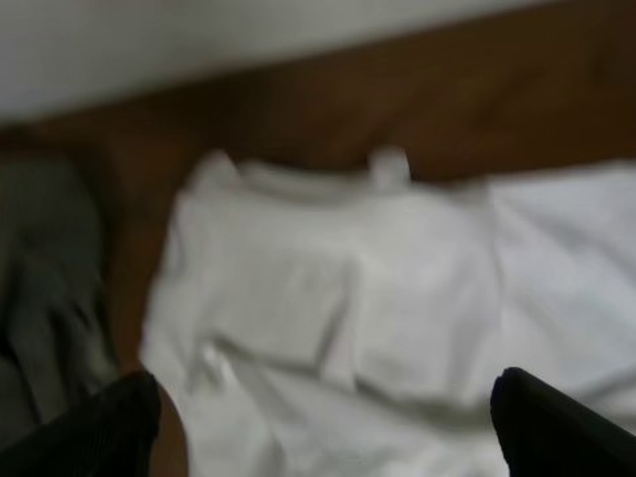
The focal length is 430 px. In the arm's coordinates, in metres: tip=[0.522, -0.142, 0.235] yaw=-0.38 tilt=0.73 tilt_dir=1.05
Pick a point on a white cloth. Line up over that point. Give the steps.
White cloth: at (355, 293)
Where the gripper would land: (286, 366)
Offset right in the picture ≈ 0.053 m
Offset up in the picture ≈ 0.057 m
Picture right, in the arm's axes = (cos(yaw), sin(yaw)) = (cos(-0.38), sin(-0.38)) = (0.929, -0.371)
Picture up, in the arm's axes = (-sin(yaw), cos(yaw)) = (0.371, 0.929)
Move = offset right × picture right + offset up × picture up = 0.053 × (0.929, -0.371) + 0.057 × (0.371, 0.929) = (0.070, 0.033) m
New position = tip + move = (0.522, -0.142) + (0.070, 0.033) = (0.592, -0.109) m
Distance to move = √(0.070² + 0.033²) = 0.077 m
Already lined up (within 0.02 m)? 0.077 ≥ 0.02, so no
